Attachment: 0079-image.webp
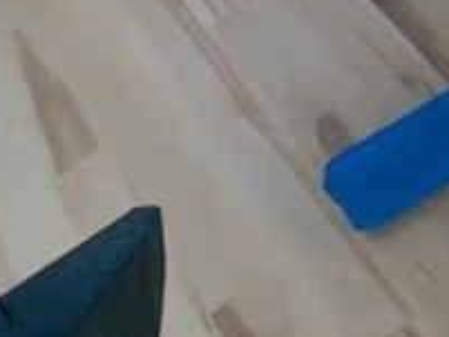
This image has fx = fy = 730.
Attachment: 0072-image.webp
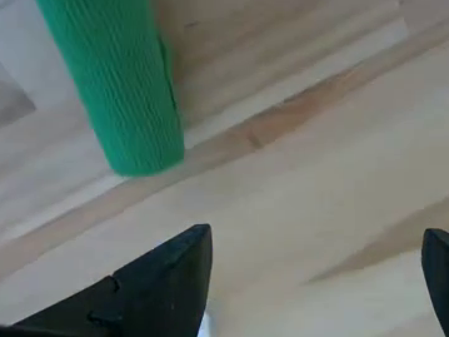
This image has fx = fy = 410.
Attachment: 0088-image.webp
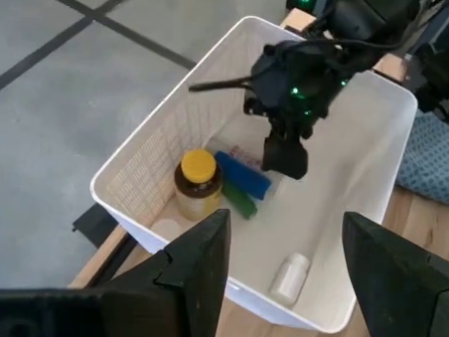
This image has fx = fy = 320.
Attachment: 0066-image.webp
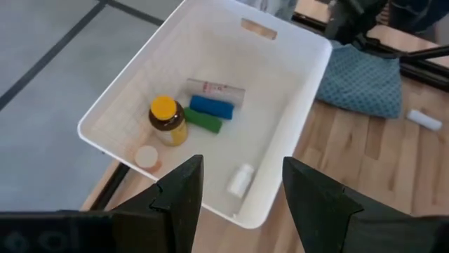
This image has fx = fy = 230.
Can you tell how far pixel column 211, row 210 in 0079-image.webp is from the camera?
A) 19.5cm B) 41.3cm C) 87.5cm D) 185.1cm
B
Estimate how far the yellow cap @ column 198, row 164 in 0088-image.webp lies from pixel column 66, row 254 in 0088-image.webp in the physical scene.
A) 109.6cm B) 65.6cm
A
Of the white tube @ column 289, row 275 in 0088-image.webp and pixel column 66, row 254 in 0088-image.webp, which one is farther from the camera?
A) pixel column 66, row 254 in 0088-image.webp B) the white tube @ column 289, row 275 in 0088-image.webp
A
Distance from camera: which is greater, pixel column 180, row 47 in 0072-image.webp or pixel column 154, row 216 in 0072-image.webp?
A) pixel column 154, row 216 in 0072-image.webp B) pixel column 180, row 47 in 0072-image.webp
A
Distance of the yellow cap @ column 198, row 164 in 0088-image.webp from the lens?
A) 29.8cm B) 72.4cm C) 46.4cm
C
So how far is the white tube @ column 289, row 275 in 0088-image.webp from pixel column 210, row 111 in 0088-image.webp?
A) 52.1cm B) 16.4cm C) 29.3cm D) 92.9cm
C
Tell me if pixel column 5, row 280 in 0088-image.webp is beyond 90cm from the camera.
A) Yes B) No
A
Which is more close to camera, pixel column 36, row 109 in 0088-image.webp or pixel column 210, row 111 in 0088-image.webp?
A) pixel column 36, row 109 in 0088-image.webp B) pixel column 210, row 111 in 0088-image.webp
B
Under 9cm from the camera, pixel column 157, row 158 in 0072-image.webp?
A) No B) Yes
A
